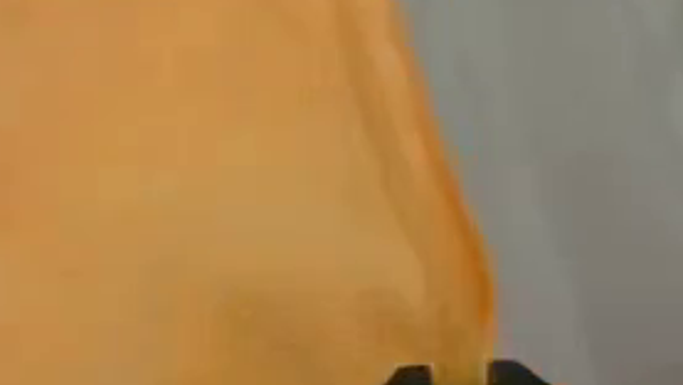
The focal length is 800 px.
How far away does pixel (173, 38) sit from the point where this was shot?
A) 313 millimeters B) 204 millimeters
B)
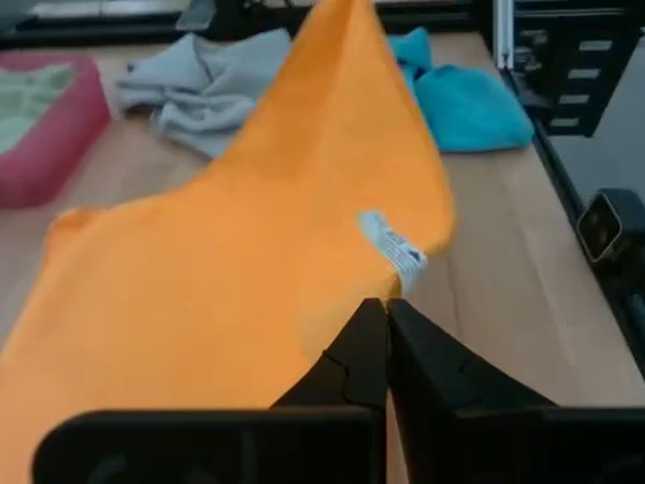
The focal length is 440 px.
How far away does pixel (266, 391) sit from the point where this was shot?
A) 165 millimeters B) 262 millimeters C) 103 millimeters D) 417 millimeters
B)
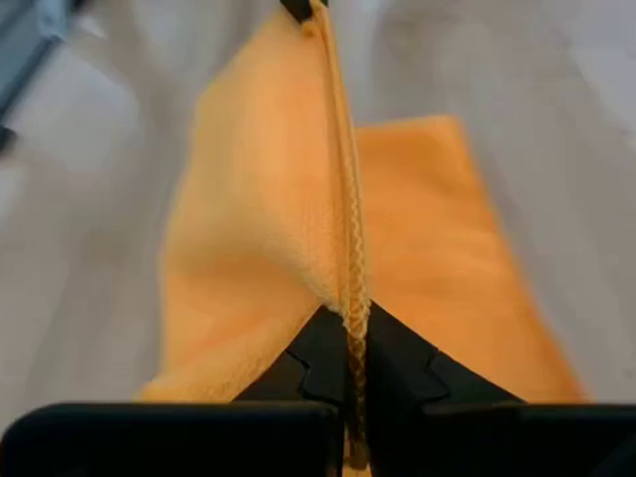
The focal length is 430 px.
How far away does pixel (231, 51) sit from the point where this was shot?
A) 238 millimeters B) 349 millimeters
B)
